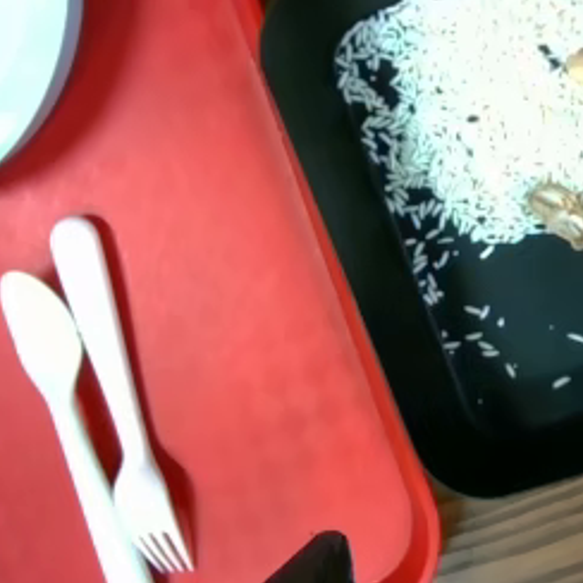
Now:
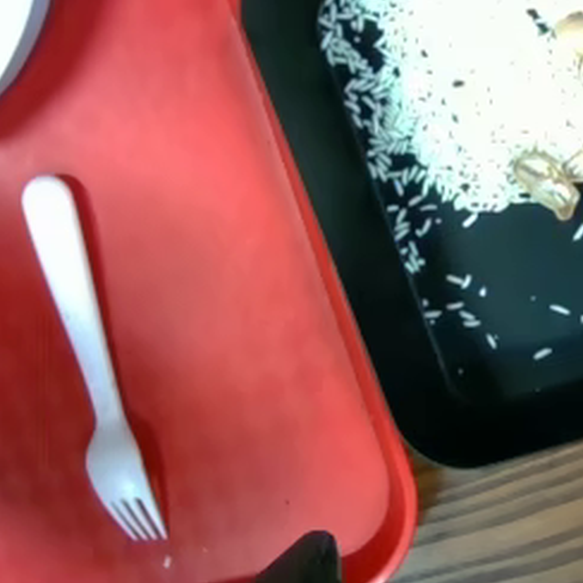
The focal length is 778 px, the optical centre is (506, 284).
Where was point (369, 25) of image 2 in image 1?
[384, 63]
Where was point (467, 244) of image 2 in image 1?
[484, 276]
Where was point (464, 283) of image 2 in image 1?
[482, 313]
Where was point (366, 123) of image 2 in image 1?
[383, 158]
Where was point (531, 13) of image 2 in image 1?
[543, 48]
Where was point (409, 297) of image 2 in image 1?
[428, 329]
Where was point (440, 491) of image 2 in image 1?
[463, 520]
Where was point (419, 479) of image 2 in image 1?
[441, 508]
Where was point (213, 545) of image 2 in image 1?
[239, 577]
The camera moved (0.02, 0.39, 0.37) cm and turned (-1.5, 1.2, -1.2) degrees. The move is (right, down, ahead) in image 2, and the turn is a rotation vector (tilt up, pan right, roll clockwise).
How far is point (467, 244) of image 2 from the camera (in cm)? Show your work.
In image 1: (484, 276)
Lens distortion: small
Corrected for the turn = (484, 276) rotated by (1.5, -1.2, 1.2) degrees = (468, 255)
Shift in y = 255 - 244 = 11 px
Pixels from centre = 255 - 284 = -29 px
Depth = (focal length × move down - pixels from centre × move ahead) / shift = (778 × 0.39 - (-29) × 0.37) / 11 = (303.42 - (-10.73)) / 11 = 314.15 / 11 = 28.6 cm
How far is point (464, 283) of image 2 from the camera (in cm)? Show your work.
In image 1: (482, 313)
Lens distortion: small
Corrected for the turn = (482, 313) rotated by (1.5, -1.2, 1.2) degrees = (465, 292)
Shift in y = 292 - 283 = 9 px, too small to triangulate
Depth ≈ 29.1 cm
